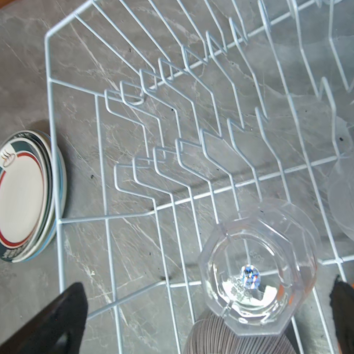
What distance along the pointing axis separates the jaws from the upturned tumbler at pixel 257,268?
41 mm.
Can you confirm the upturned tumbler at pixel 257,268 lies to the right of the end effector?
Yes.
